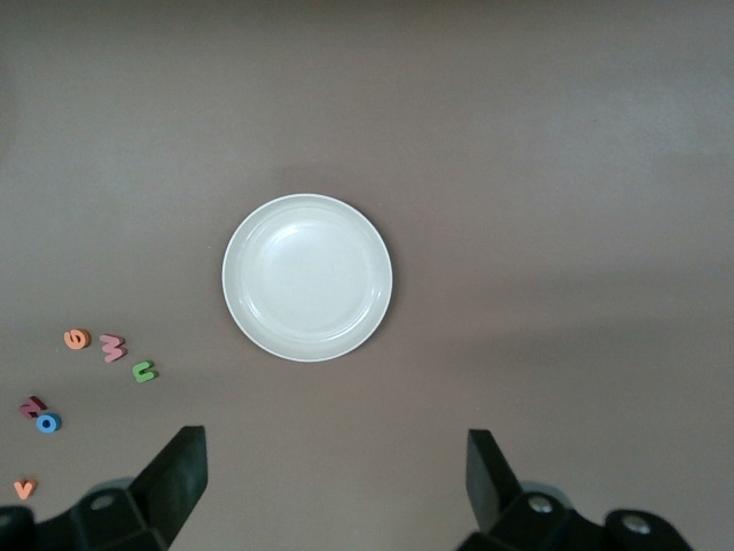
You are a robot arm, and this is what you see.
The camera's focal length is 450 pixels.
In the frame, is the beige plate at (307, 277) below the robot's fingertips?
No.
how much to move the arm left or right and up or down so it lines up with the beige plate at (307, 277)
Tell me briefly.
I'd say 6.1 centimeters left and 1.6 centimeters up.
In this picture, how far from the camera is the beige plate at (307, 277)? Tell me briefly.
Approximately 53.9 centimeters.
